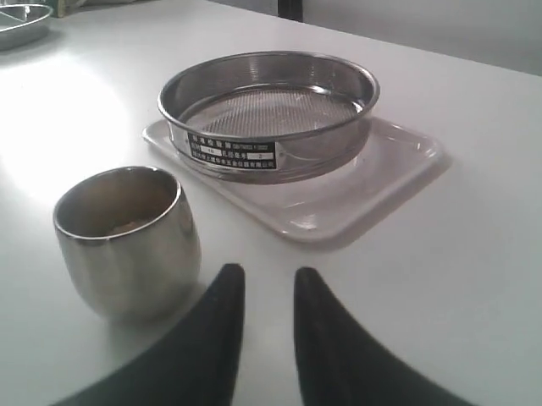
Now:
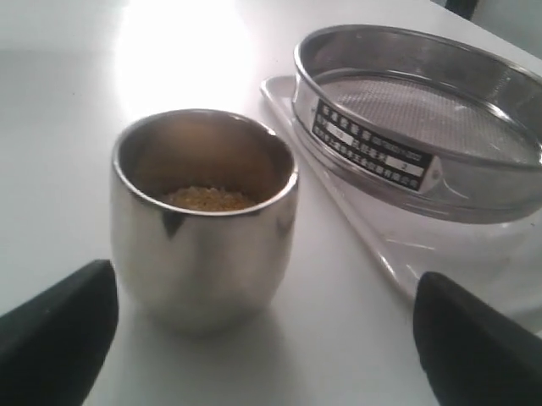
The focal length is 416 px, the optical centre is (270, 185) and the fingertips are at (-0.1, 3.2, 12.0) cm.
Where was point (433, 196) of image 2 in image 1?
[288, 167]
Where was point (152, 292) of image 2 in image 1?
[116, 301]
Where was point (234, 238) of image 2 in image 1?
[153, 242]
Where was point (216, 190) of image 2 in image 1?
[134, 222]
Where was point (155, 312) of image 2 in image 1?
[123, 314]
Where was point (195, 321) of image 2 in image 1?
[151, 308]
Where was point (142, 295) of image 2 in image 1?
[110, 308]
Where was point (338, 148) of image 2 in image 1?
[214, 161]
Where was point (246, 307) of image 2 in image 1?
[181, 286]
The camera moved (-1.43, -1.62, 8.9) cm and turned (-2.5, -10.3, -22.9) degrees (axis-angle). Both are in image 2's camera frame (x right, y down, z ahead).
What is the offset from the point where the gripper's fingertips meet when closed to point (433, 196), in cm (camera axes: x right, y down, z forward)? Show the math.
Match in image 1: (288, 167)
Lens distortion: small
Without the rotation = (288, 167) rotated by (2.5, 10.3, 22.9) degrees = (372, 172)
Disparity in x = 372 - 433 = -61 px
Pixels from centre = 372 - 270 = 102 px
Depth = (focal length * move right - pixels from centre * move ahead) / disparity = (416 * (-1.43) - 102 * 8.9) / (-61) = (-594.88 - 907.8) / (-61) = -1502.68 / (-61) = 24.6 cm
Right of the camera = (x - centre x) * depth / focal length = (433 - 270) * 24.6 / 416 = 9.6 cm
Down from the camera = (y - centre y) * depth / focal length = (196 - 185) * 24.6 / 416 = 0.7 cm
From the fingertips = (right, down, depth) - fingertips = (9.6, 0.7, 24.6) - (-0.1, 3.2, 12.0) = (9.7, -2.5, 12.6) cm
Between the fingers? no
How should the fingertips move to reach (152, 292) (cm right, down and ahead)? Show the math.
Match in image 1: (116, 301)
Lens distortion: small
Without the rotation = (116, 301) rotated by (2.5, 10.3, 22.9) degrees = (169, 226)
Disparity in y = 226 - 292 = -66 px
Pixels from centre = 226 - 185 = 41 px
Depth = (focal length * move down - pixels from centre * move ahead) / disparity = (416 * (-1.62) - 41 * 8.9) / (-66) = (-673.92 - 364.9) / (-66) = -1038.82 / (-66) = 15.7 cm
Right of the camera = (x - centre x) * depth / focal length = (152 - 270) * 15.7 / 416 = -4.5 cm
Down from the camera = (y - centre y) * depth / focal length = (292 - 185) * 15.7 / 416 = 4.0 cm
From the fingertips = (right, down, depth) - fingertips = (-4.5, 4.0, 15.7) - (-0.1, 3.2, 12.0) = (-4.4, 0.8, 3.7) cm
Between the fingers? no
